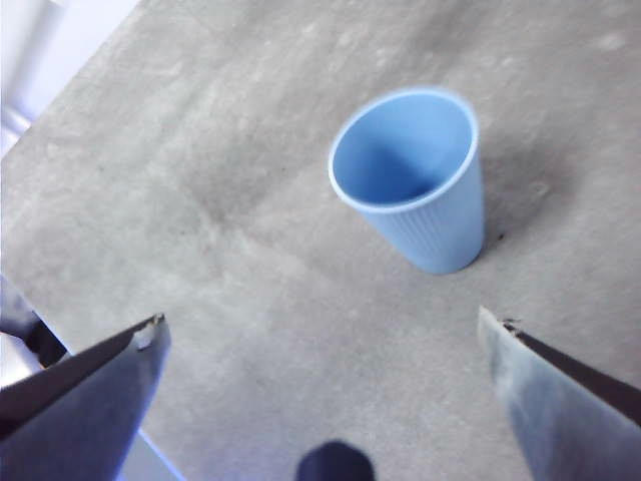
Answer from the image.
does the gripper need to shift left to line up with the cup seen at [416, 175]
no
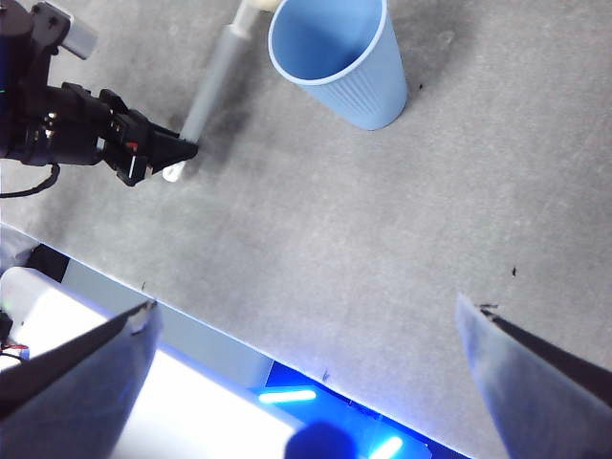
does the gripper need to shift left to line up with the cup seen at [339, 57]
no
